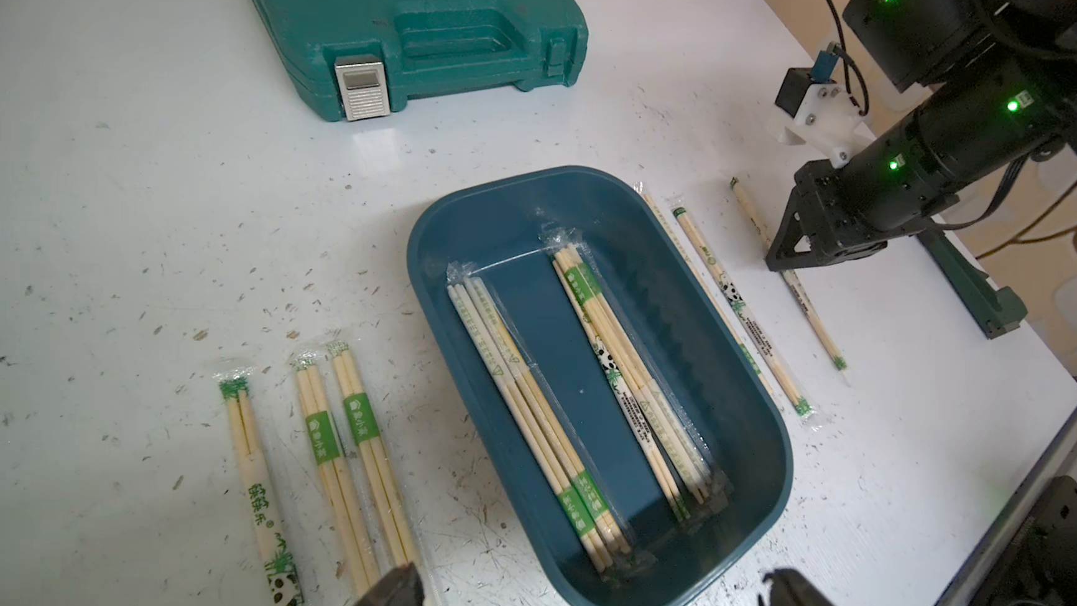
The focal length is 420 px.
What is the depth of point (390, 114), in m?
0.338
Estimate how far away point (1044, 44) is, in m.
0.203
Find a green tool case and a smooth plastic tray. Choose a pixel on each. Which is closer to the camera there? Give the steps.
Green tool case: at (441, 37), depth ≈ 34.6 cm
Smooth plastic tray: at (482, 226), depth ≈ 27.4 cm
Depths: 27.4 < 34.6
Closer to the camera: smooth plastic tray
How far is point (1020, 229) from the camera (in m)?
0.533
